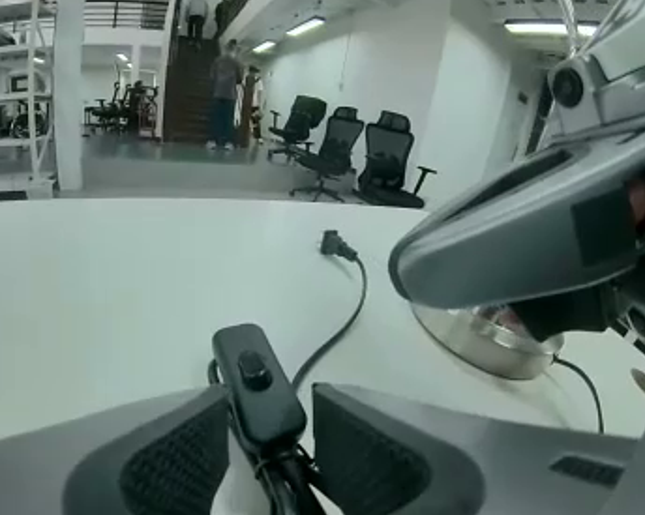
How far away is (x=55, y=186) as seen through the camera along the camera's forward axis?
6.876 ft

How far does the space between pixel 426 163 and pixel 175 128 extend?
13.208ft

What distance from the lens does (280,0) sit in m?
3.258

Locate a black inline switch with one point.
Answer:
[255, 384]

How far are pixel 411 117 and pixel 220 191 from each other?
95.95 inches

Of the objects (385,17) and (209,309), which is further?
(385,17)

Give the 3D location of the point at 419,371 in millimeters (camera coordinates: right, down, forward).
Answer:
(70, 80, 193)

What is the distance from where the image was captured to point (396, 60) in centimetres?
315.3

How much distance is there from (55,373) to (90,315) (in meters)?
0.053

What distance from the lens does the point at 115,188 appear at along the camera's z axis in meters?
2.558

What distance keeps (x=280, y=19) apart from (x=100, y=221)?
557.4 cm

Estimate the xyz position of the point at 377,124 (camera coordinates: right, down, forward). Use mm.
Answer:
(554, -1264, 2578)

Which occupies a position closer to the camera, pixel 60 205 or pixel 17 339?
pixel 17 339

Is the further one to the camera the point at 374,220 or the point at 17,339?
the point at 374,220

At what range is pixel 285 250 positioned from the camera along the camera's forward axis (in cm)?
31.2

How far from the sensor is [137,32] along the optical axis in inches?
175.31

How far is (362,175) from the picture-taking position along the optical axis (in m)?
2.695

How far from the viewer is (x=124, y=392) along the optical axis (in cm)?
12.1
